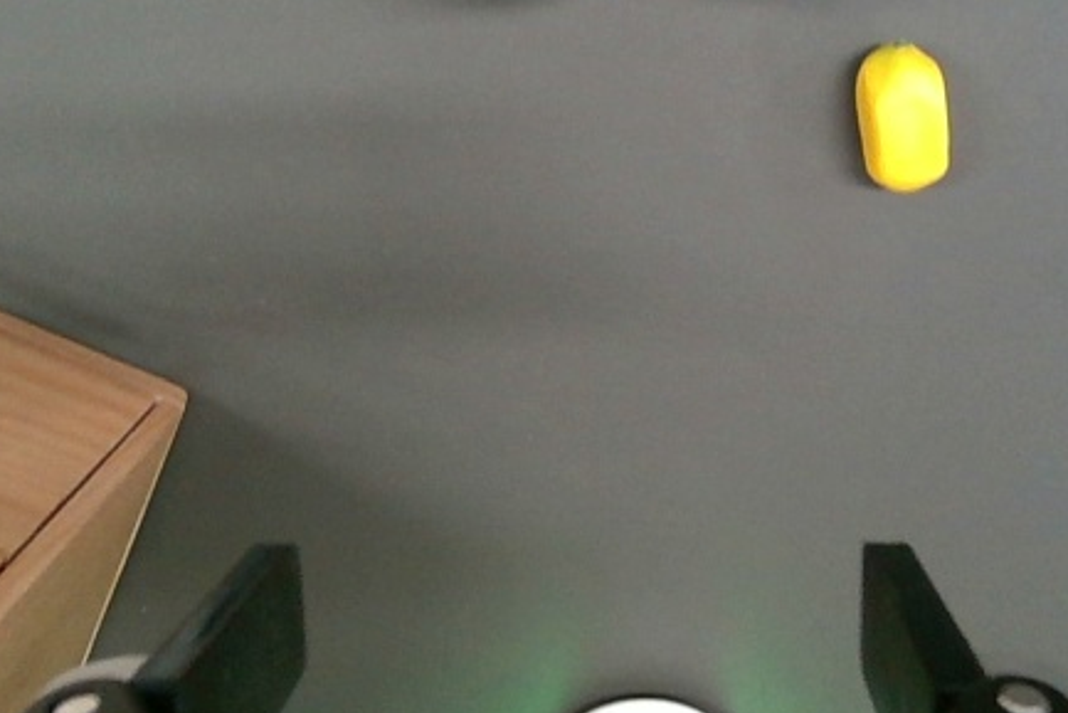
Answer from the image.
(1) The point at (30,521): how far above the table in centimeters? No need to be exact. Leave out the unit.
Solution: 15
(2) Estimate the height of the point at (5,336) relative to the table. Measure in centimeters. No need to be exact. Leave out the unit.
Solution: 2
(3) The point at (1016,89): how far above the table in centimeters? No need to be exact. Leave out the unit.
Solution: 0
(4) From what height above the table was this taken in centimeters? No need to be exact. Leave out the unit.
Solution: 53
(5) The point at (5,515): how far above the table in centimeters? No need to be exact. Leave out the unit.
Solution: 15
